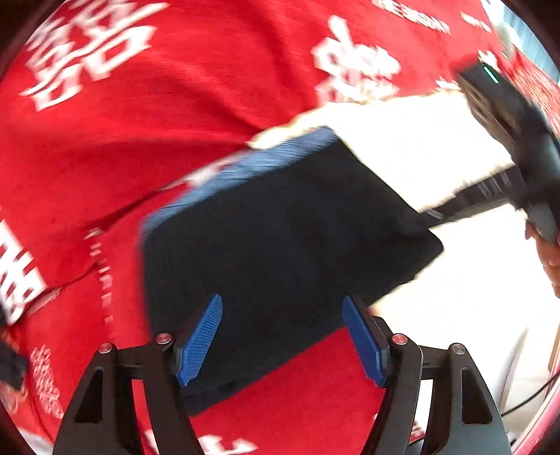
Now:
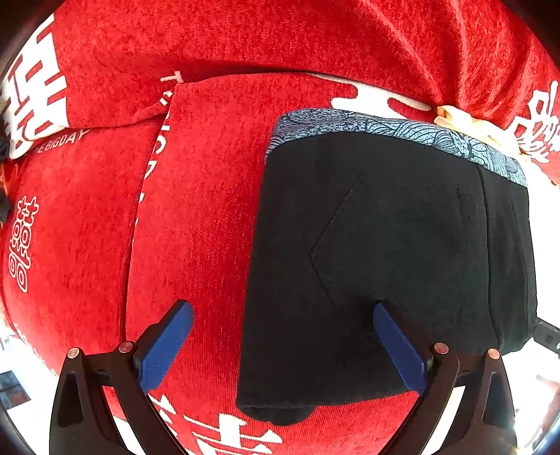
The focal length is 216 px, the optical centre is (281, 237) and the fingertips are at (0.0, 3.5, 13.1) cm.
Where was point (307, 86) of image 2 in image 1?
[162, 200]
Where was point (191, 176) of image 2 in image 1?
[129, 293]
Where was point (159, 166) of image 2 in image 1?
[110, 296]
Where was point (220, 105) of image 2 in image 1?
[125, 241]
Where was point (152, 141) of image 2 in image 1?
[99, 282]
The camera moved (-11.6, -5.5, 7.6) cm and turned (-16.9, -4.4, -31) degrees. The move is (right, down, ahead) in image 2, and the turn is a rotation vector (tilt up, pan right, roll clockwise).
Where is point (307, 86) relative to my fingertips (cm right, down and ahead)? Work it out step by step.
In image 1: (162, 200)
Lens distortion: too large to triangulate
Depth by eye ≈ 19.6 cm
Right of the camera ≈ 2.9 cm
Down from the camera ≈ -16.8 cm
Offset = (right, down, depth) − fingertips = (2.9, -16.8, 19.6) − (0.0, 3.5, 13.1) = (2.9, -20.3, 6.5) cm
Would closing now pinch that exact spot? no
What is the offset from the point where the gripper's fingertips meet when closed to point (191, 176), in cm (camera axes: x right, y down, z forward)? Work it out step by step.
In image 1: (129, 293)
Lens distortion: too large to triangulate
Depth by eye ≈ 19.6 cm
Right of the camera ≈ -9.0 cm
Down from the camera ≈ -6.1 cm
Offset = (right, down, depth) − fingertips = (-9.0, -6.1, 19.6) − (0.0, 3.5, 13.1) = (-9.0, -9.6, 6.5) cm
Would closing now pinch that exact spot? no
